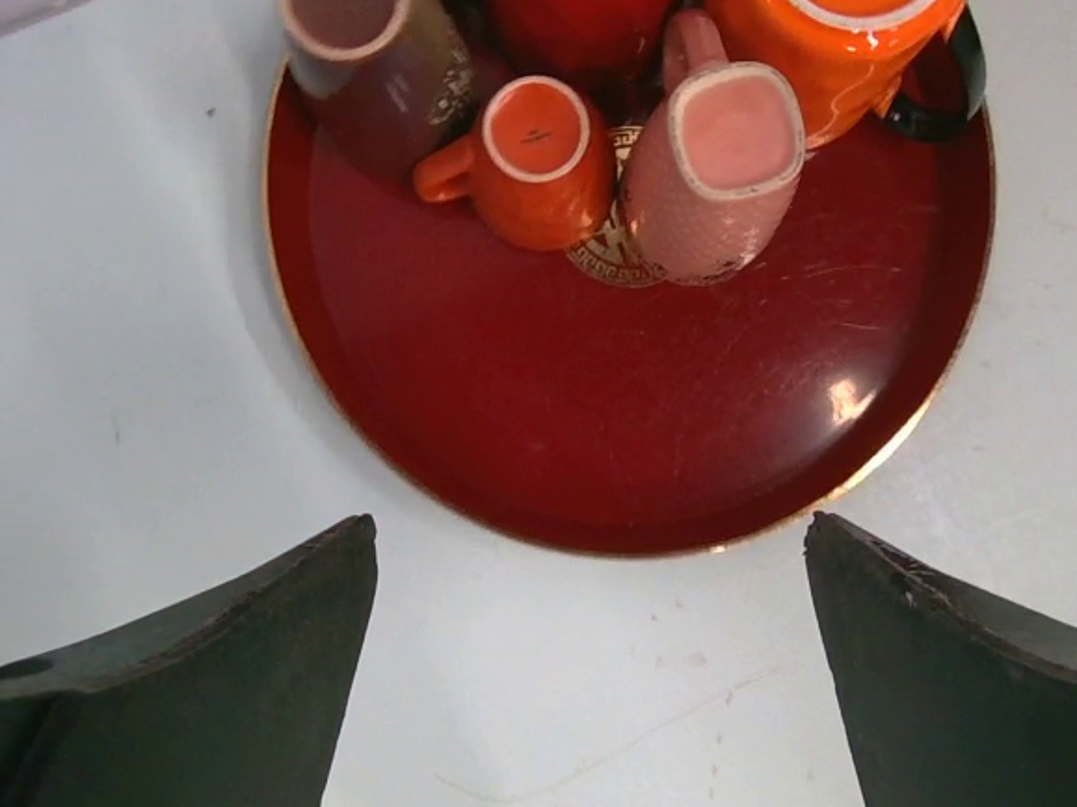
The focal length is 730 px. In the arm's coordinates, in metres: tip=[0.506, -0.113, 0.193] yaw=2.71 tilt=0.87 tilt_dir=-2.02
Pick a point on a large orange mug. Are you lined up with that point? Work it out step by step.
Large orange mug: pixel (845, 49)
Spot straight below the gripper: (586, 477)
Offset right in the picture: about 0.086 m
Offset up in the picture: about 0.144 m
Picture right, in the arm's axes = (cos(yaw), sin(yaw)) = (cos(2.71), sin(2.71)) = (-0.908, 0.418)
Picture up, in the arm's axes = (-sin(yaw), cos(yaw)) = (-0.418, -0.908)
Move = offset right * picture right + offset up * picture up = 0.086 * (-0.908, 0.418) + 0.144 * (-0.418, -0.908) = (-0.138, -0.095) m
Goal = tip + move = (0.506, -0.113) + (-0.138, -0.095) = (0.368, -0.208) m
Distance to move = sqrt((-0.138)^2 + (-0.095)^2) = 0.168 m
Lined up (within 0.02 m)? 0.168 >= 0.02, so no
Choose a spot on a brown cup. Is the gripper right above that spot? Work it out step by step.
Brown cup: pixel (378, 60)
Spot straight below the gripper: (586, 477)
Offset right in the picture: about -0.065 m
Offset up in the picture: about 0.139 m
Picture right, in the arm's axes = (cos(yaw), sin(yaw)) = (cos(2.71), sin(2.71)) = (-0.908, 0.418)
Picture up, in the arm's axes = (-sin(yaw), cos(yaw)) = (-0.418, -0.908)
Move = offset right * picture right + offset up * picture up = -0.065 * (-0.908, 0.418) + 0.139 * (-0.418, -0.908) = (0.001, -0.153) m
Goal = tip + move = (0.506, -0.113) + (0.001, -0.153) = (0.507, -0.266) m
Distance to move = sqrt(0.001^2 + (-0.153)^2) = 0.153 m
Lined up (within 0.02 m)? 0.153 >= 0.02, so no
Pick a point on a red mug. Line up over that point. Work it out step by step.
Red mug: pixel (598, 41)
Spot straight below the gripper: (586, 477)
Offset right in the picture: about 0.006 m
Offset up in the picture: about 0.167 m
Picture right, in the arm's axes = (cos(yaw), sin(yaw)) = (cos(2.71), sin(2.71)) = (-0.908, 0.418)
Picture up, in the arm's axes = (-sin(yaw), cos(yaw)) = (-0.418, -0.908)
Move = offset right * picture right + offset up * picture up = 0.006 * (-0.908, 0.418) + 0.167 * (-0.418, -0.908) = (-0.075, -0.149) m
Goal = tip + move = (0.506, -0.113) + (-0.075, -0.149) = (0.431, -0.262) m
Distance to move = sqrt((-0.075)^2 + (-0.149)^2) = 0.167 m
Lined up to begin with (within 0.02 m)? 0.167 >= 0.02, so no
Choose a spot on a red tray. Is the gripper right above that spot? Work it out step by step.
Red tray: pixel (577, 411)
Spot straight below the gripper: (586, 477)
Offset right in the picture: about -0.004 m
Offset up in the picture: about 0.029 m
Picture right, in the arm's axes = (cos(yaw), sin(yaw)) = (cos(2.71), sin(2.71)) = (-0.908, 0.418)
Picture up, in the arm's axes = (-sin(yaw), cos(yaw)) = (-0.418, -0.908)
Move = offset right * picture right + offset up * picture up = -0.004 * (-0.908, 0.418) + 0.029 * (-0.418, -0.908) = (-0.008, -0.028) m
Goal = tip + move = (0.506, -0.113) + (-0.008, -0.028) = (0.498, -0.141) m
Distance to move = sqrt((-0.008)^2 + (-0.028)^2) = 0.029 m
Lined up (within 0.02 m)? 0.029 >= 0.02, so no
